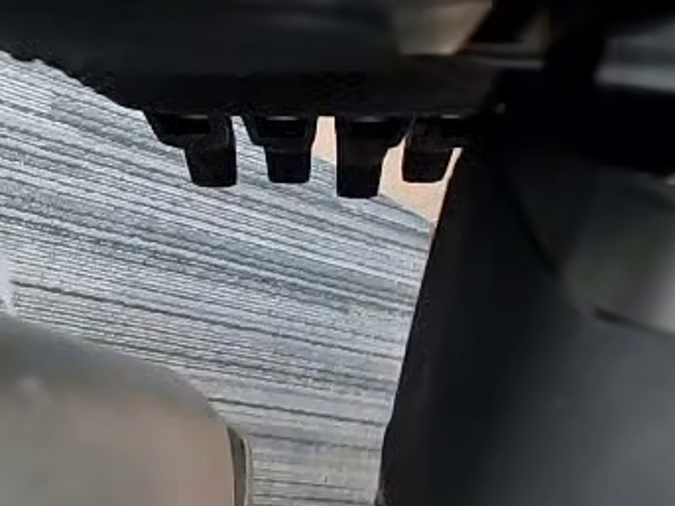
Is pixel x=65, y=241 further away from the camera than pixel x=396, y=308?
No
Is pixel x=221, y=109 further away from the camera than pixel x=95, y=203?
No
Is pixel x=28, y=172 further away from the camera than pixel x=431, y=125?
Yes
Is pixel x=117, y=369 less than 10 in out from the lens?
Yes
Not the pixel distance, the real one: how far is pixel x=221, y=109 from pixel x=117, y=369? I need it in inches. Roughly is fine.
4 in
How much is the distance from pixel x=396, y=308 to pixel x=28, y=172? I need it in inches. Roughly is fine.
13 in
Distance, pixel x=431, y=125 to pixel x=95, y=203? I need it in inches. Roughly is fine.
17 in
